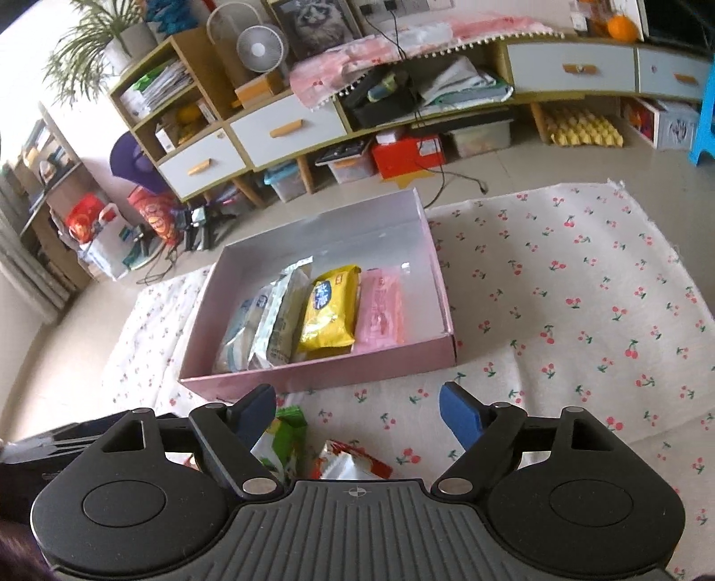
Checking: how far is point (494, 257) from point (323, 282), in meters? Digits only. 0.168
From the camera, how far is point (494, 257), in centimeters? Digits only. 30.2
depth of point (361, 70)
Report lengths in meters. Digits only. 0.790
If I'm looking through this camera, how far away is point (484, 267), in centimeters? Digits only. 30.0
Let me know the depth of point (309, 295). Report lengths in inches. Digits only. 13.1
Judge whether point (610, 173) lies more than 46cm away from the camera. Yes
